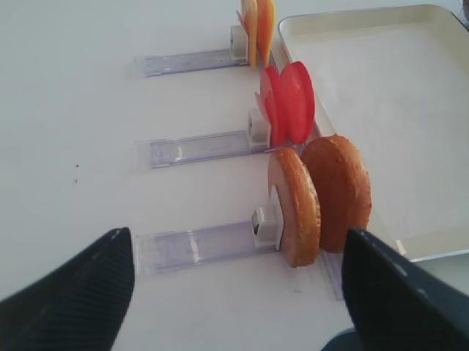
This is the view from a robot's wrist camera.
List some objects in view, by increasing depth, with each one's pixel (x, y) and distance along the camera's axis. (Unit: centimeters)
- brown toy bun: [300, 243], 25.8 cm
- brown toy bun: [339, 176], 27.5 cm
- clear plastic rail: [156, 253], 32.8 cm
- red plastic disc: [292, 84], 34.9 cm
- red plastic disc: [271, 95], 35.2 cm
- clear plastic rail: [153, 154], 39.6 cm
- white tray: [393, 82], 46.4 cm
- clear plastic rail: [151, 66], 48.5 cm

